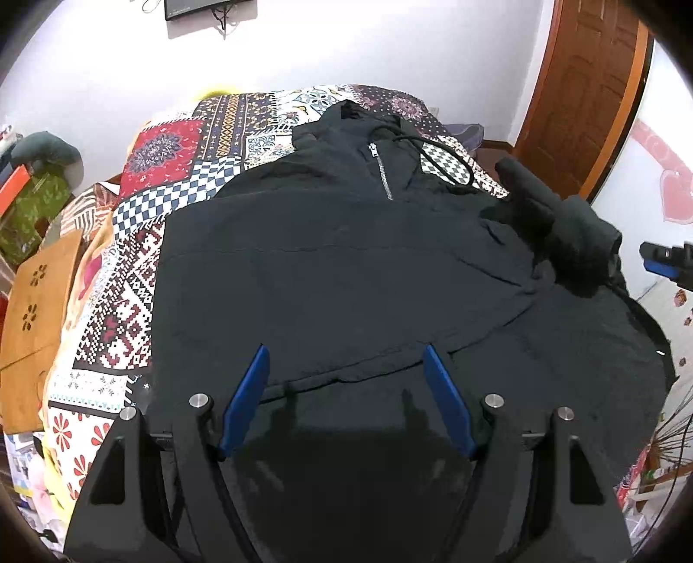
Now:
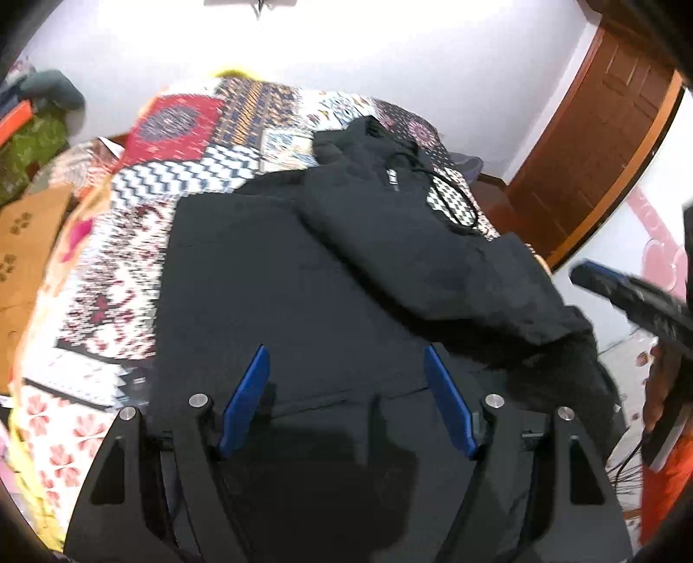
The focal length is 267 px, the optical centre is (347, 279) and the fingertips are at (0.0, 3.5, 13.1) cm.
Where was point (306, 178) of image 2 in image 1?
[286, 169]
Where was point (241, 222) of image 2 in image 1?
[224, 222]
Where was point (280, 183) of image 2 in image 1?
[259, 178]
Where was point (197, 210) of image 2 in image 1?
[184, 221]
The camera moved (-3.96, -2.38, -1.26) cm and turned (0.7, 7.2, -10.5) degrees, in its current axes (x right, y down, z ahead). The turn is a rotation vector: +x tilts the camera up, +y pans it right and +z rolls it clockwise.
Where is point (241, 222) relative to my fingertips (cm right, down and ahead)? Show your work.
Match in image 1: (224, 222)
Lens distortion: too large to triangulate
Estimated depth ≈ 24.4 cm
Right of the camera ≈ -10.4 cm
Down from the camera ≈ -5.5 cm
From the fingertips = (right, down, depth) - fingertips = (-10.4, -5.5, 24.4) - (0.0, 3.5, 13.1) = (-10.4, -9.0, 11.3) cm
If I closed now, would that point be between the fingertips? no
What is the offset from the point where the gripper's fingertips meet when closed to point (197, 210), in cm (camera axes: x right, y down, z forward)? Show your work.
Match in image 1: (184, 221)
Lens distortion: too large to triangulate
Estimated depth ≈ 24.1 cm
Right of the camera ≈ -15.7 cm
Down from the camera ≈ -7.2 cm
From the fingertips = (right, down, depth) - fingertips = (-15.7, -7.2, 24.1) - (0.0, 3.5, 13.1) = (-15.7, -10.7, 11.0) cm
If I closed now, would that point be between the fingertips? no
